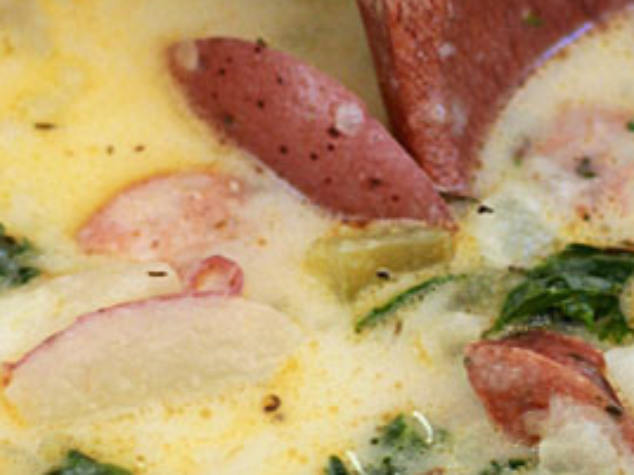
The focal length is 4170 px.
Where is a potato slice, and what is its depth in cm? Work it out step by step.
Pixel: (150, 358)
Opposite edges: (8, 386), (294, 327)
Size in the image = √((294 − 8)² + (386 − 327)²) = 292 px
Actual size ≈ 3.5 cm
Distance = focal length × actual size ÷ size in the image = 4170 × 3.5 ÷ 292 = 50.0 cm
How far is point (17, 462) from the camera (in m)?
0.49
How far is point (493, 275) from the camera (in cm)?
51.0
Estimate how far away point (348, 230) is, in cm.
51.4
